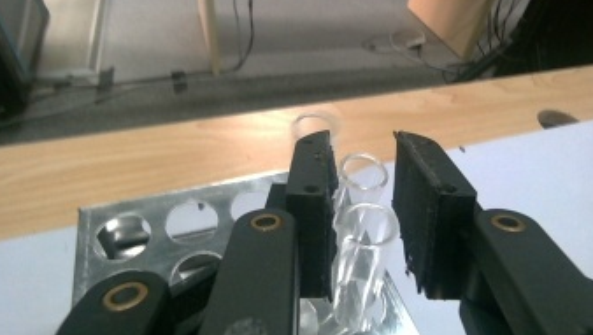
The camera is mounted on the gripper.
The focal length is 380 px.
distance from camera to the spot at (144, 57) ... 157.4 centimetres
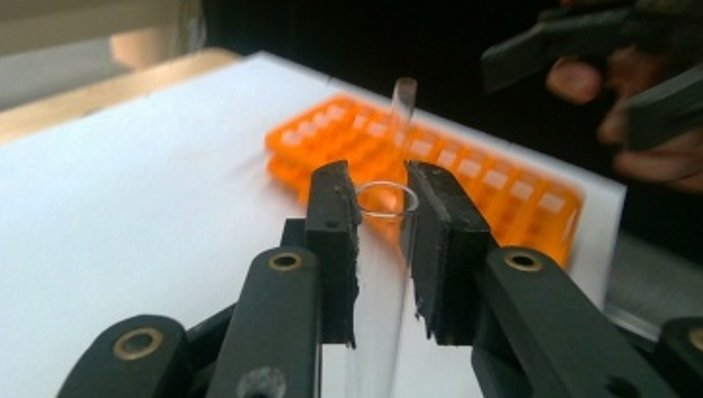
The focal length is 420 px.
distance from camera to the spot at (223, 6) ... 137.6 centimetres
